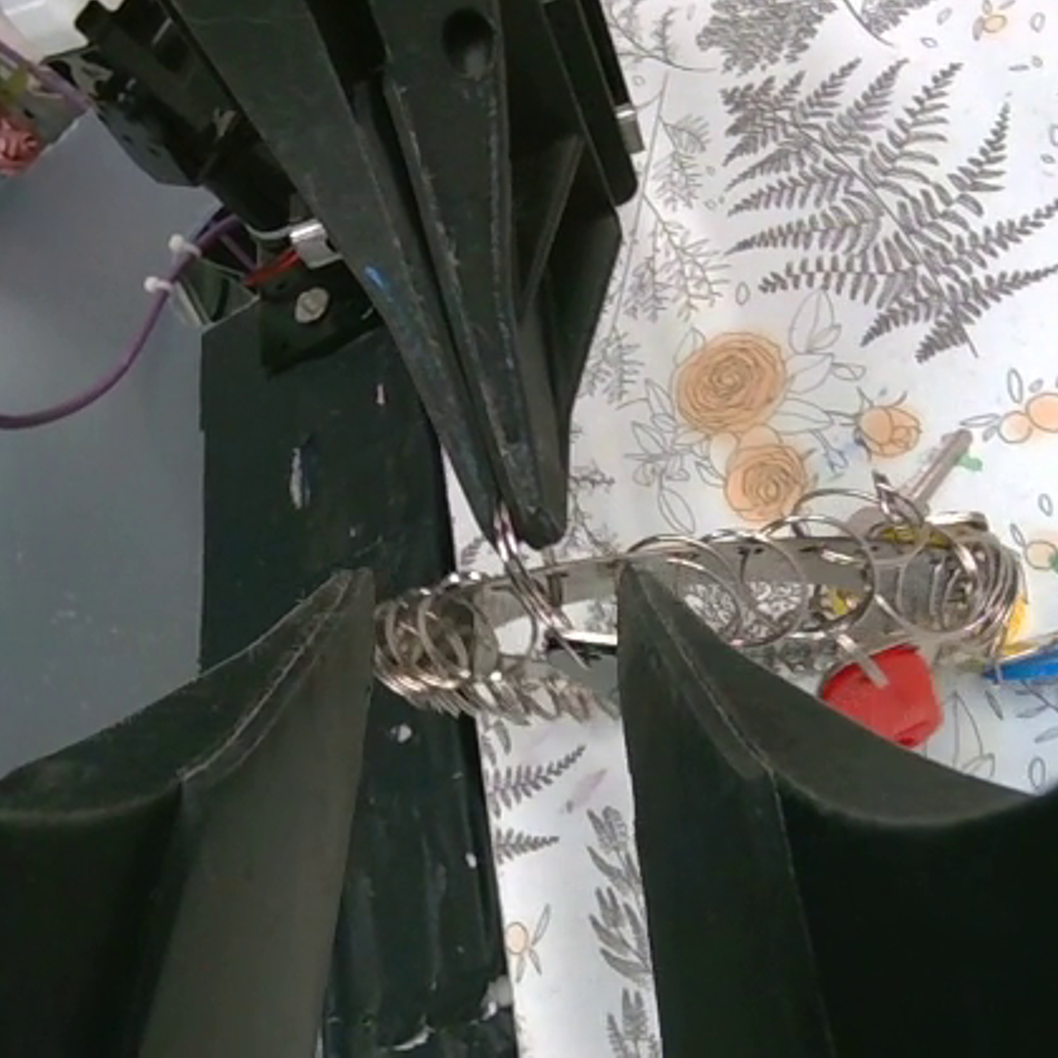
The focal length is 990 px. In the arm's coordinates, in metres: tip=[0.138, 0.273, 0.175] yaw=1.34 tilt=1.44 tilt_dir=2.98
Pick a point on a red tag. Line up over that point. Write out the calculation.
Red tag: at (900, 706)
Where the gripper would land: (792, 804)
Gap right in the picture ~ 0.042 m
Gap up in the picture ~ 0.003 m
Picture right, in the arm's axes = (cos(yaw), sin(yaw)) = (cos(1.34), sin(1.34)) = (0.229, 0.973)
Picture up, in the arm's axes = (-sin(yaw), cos(yaw)) = (-0.973, 0.229)
Move = gap right * picture right + gap up * picture up = 0.042 * (0.229, 0.973) + 0.003 * (-0.973, 0.229) = (0.007, 0.042) m
Goal = tip + move = (0.138, 0.273) + (0.007, 0.042) = (0.145, 0.315) m
Distance to move = sqrt(0.007**2 + 0.042**2) = 0.043 m
Lined up already (within 0.02 m)? 0.043 >= 0.02, so no
